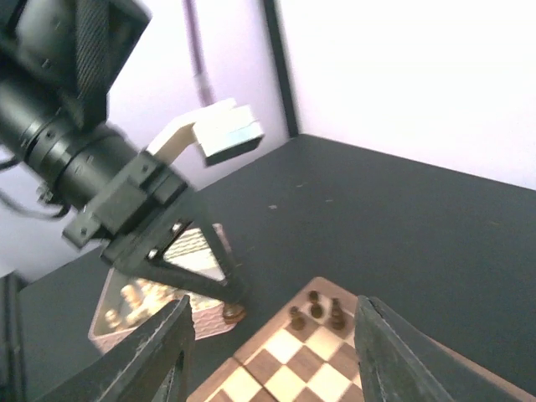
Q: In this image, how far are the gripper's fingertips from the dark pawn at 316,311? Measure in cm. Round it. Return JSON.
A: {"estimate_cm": 29}
